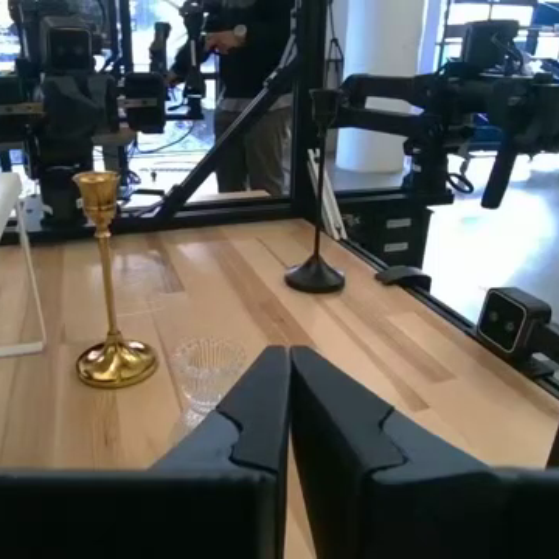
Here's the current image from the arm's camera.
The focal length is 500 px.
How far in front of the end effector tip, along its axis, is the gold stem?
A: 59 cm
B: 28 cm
B
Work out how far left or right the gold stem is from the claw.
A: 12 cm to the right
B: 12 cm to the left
B
